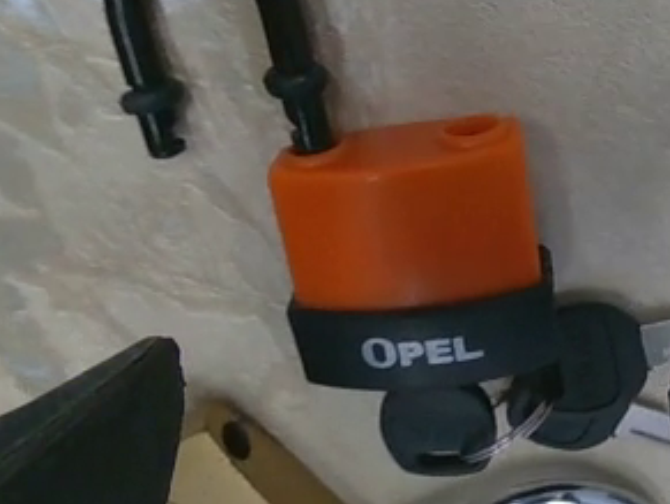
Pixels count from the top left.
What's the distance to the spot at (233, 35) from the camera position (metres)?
0.151 metres
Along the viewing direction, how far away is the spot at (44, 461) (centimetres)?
10.1 centimetres
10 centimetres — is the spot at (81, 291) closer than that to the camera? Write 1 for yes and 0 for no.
0
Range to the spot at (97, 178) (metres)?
0.169 metres
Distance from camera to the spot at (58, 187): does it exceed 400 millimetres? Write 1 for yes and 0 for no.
0
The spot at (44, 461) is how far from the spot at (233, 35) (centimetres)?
7.8 centimetres
